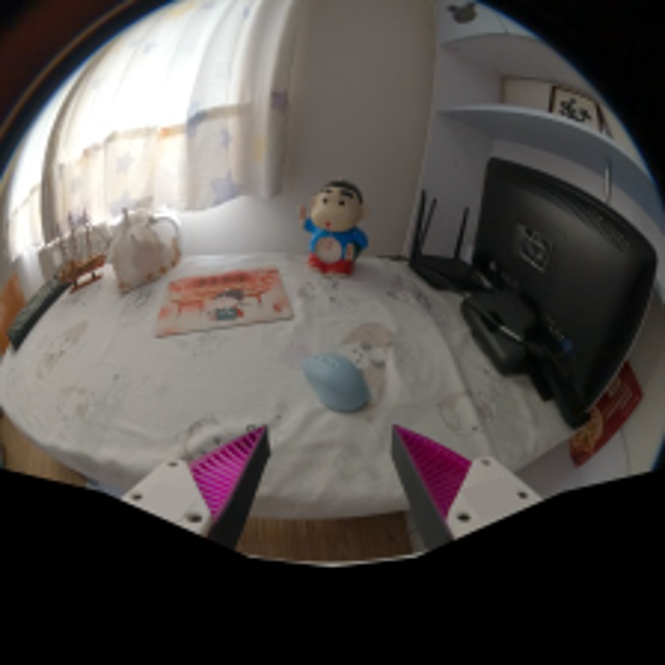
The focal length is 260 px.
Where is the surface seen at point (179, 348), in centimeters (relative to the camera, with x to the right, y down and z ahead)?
(-24.7, 2.8, 36.7)

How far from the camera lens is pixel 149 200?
0.651 m

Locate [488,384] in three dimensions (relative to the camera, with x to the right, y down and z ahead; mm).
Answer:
(270, 92, 386)

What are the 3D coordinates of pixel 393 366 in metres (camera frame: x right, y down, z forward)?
(0.094, 0.055, 0.397)

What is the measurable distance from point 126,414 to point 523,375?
68.0 cm

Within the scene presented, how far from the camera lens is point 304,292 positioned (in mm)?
526

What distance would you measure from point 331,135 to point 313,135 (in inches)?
2.23

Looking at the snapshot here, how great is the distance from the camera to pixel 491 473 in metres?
0.082

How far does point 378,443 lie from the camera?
0.961 feet

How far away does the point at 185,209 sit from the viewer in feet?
2.099

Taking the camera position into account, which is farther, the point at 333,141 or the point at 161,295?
the point at 333,141

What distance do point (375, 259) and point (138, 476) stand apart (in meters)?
0.714

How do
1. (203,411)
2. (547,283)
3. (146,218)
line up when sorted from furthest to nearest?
(146,218) > (547,283) > (203,411)

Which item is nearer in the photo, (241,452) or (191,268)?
(241,452)

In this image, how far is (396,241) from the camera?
899mm

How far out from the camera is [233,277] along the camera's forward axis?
0.549m

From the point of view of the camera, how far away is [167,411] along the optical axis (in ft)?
0.914

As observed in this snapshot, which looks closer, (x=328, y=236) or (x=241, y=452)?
(x=241, y=452)

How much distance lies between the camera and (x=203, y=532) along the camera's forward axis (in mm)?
53

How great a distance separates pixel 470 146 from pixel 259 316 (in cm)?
89.6

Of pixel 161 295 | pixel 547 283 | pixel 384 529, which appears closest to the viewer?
pixel 547 283

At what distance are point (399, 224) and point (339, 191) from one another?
1.487 ft

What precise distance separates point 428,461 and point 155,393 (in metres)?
0.350
